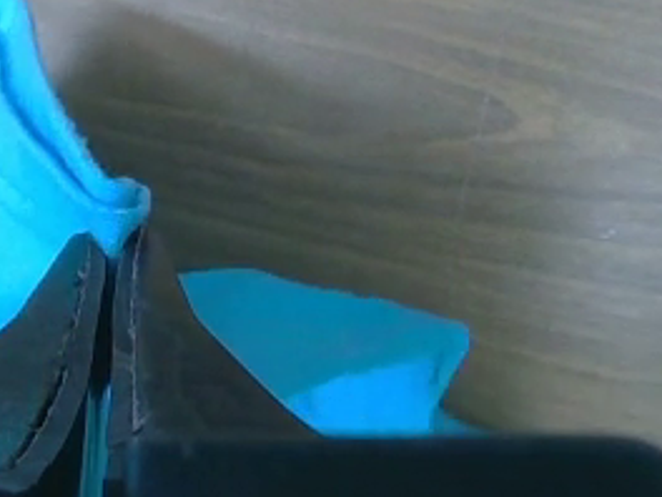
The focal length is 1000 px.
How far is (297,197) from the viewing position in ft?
0.939

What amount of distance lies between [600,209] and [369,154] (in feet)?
0.200

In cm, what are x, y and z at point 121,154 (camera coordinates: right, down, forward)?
(-6.3, -2.8, 29.5)

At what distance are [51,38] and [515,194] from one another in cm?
14.5

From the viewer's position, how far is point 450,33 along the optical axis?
0.276 m

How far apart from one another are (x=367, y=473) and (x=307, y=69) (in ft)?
0.839

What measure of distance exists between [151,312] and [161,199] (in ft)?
0.625

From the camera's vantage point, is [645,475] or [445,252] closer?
[645,475]

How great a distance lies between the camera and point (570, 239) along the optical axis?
27.5cm

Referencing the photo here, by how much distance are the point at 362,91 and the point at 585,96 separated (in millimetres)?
58

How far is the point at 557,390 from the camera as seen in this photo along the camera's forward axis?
0.913ft

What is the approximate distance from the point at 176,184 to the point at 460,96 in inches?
3.33

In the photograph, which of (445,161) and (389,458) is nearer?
(389,458)

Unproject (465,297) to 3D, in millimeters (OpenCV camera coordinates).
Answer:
(35, 12, 280)

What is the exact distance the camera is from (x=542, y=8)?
272 mm

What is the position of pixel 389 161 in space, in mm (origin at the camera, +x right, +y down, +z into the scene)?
(16, -24, 281)

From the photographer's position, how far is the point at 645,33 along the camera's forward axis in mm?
268

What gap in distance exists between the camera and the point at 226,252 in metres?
0.291

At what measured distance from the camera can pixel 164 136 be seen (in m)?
0.292

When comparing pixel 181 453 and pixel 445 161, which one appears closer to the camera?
pixel 181 453

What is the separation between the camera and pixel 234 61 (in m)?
0.287
